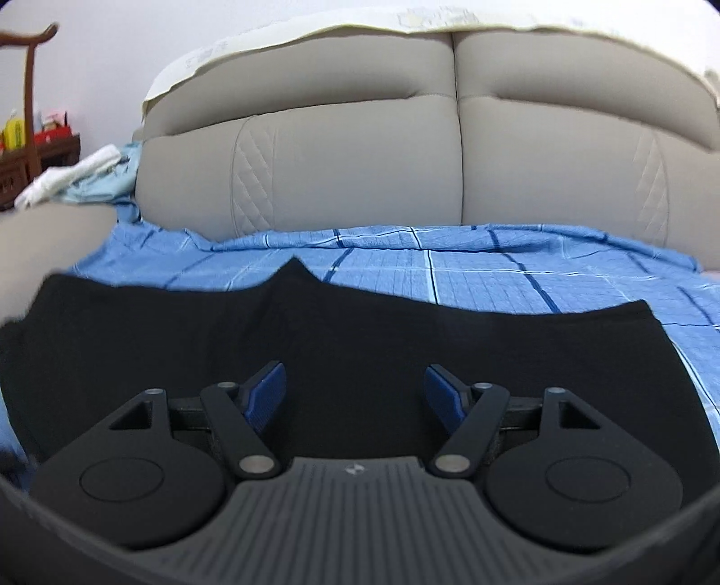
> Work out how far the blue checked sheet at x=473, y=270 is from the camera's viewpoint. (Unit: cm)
Roughly 34.6 centimetres
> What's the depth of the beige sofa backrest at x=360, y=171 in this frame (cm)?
Roughly 49.6 centimetres
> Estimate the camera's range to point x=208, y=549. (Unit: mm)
Roughly 32 millimetres
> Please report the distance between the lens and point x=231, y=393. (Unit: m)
Roughly 0.091 metres
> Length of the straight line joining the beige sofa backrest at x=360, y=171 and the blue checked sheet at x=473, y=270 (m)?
Roughly 0.247 metres
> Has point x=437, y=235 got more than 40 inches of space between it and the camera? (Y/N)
N
